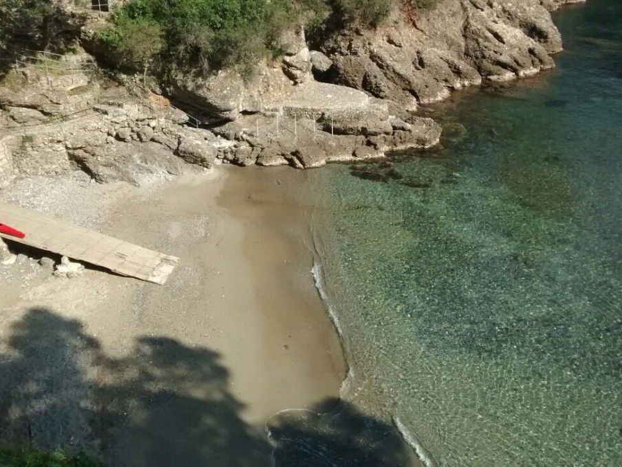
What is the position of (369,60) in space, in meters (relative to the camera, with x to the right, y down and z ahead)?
(3.47, -10.38, 33.49)

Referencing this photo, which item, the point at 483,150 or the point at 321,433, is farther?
the point at 483,150

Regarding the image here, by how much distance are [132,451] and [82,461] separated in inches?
134

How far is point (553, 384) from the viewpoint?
603 inches

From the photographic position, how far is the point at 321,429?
13.9 m

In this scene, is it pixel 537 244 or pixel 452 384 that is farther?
pixel 537 244

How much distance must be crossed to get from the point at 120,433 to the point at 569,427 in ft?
36.4

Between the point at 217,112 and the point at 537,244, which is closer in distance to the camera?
the point at 537,244

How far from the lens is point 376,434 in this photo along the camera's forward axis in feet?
45.5

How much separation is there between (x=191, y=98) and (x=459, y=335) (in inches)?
652

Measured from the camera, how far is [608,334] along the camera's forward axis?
17.0 meters

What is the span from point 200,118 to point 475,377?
1773 centimetres

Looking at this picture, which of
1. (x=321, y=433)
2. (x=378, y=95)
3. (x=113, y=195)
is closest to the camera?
(x=321, y=433)

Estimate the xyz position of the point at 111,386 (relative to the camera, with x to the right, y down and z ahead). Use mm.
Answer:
(-5218, 3994, 14211)

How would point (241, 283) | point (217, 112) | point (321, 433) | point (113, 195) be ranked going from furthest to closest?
point (217, 112) > point (113, 195) > point (241, 283) > point (321, 433)

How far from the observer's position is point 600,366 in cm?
1595

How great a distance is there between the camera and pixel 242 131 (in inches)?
1036

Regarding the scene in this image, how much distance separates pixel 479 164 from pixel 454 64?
12.3m

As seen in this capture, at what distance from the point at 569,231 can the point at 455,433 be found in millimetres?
11292

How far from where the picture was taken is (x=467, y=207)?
23.2m

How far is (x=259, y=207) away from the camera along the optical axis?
22480 mm

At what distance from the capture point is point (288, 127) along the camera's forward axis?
27.2 metres

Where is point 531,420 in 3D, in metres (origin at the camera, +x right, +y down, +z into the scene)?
(5.56, 4.73, 14.30)
